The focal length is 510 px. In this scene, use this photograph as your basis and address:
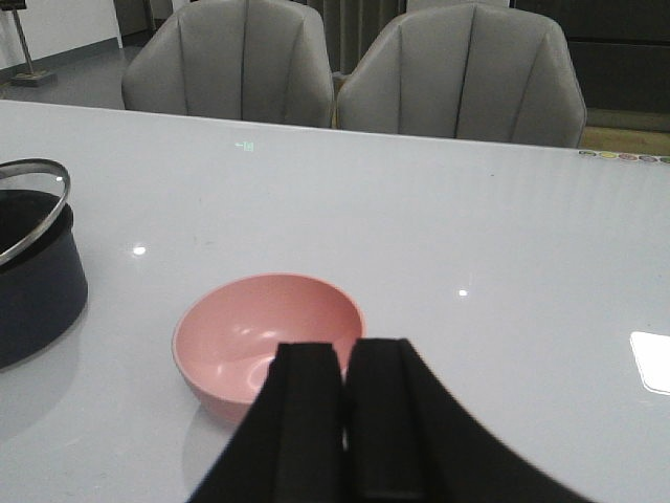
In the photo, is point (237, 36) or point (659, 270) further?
point (237, 36)

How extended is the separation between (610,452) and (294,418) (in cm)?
34.6

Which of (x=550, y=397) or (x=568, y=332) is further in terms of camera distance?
(x=568, y=332)

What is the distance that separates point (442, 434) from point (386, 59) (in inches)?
42.29

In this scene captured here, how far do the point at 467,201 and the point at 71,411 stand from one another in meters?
0.49

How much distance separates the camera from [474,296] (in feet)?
1.63

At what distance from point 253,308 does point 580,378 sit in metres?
0.26

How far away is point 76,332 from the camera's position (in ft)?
1.48

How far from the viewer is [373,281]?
1.693ft

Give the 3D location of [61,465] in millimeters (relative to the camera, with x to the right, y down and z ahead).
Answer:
(-178, 148, 341)

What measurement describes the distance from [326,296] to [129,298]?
20.4 centimetres

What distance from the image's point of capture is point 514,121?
1.04 metres

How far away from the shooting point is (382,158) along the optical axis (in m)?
0.78

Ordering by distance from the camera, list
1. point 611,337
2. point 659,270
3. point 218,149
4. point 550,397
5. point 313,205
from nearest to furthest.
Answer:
point 550,397
point 611,337
point 659,270
point 313,205
point 218,149

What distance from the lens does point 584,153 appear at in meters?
0.79

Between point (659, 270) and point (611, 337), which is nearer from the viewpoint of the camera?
point (611, 337)

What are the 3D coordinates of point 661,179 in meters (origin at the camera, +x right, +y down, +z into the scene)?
(0.452, -0.082, 0.714)

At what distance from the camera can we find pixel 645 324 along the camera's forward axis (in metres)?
0.46

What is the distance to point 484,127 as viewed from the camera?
1080mm

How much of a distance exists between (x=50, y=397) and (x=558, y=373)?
39.2cm

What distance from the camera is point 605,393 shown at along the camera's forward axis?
395 millimetres

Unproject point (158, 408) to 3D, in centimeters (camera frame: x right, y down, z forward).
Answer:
(-12.8, 12.4, 38.2)

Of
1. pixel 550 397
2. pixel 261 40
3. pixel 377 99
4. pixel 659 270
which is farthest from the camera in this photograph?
pixel 261 40
